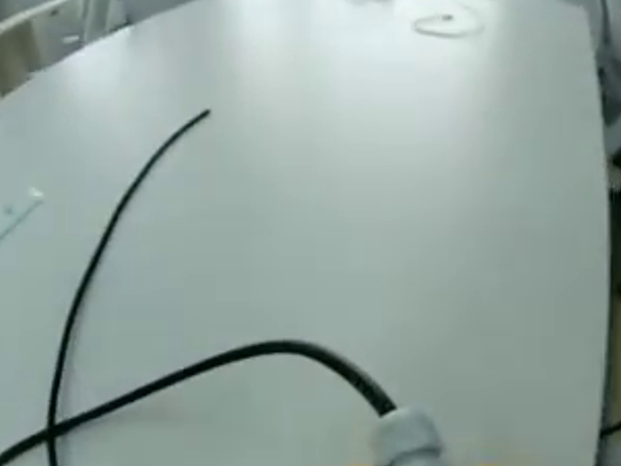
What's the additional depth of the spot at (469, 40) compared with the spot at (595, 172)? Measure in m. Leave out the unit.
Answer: 0.352
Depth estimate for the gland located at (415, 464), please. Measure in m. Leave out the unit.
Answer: 0.108
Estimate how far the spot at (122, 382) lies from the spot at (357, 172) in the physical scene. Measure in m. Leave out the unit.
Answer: 0.278
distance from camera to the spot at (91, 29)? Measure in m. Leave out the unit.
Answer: 1.493
